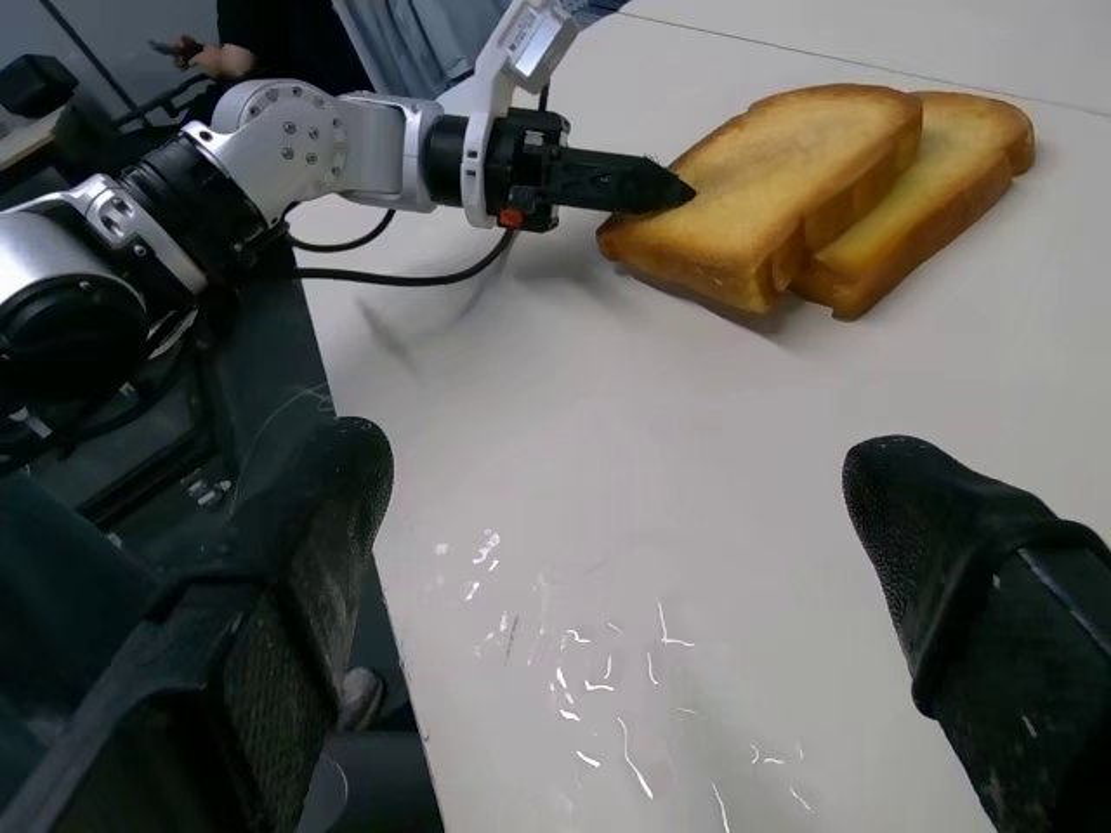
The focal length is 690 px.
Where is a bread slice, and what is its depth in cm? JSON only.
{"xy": [801, 165], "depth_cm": 30.7}
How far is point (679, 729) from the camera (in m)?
0.202
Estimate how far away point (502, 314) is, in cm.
38.0
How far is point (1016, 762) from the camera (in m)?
0.064
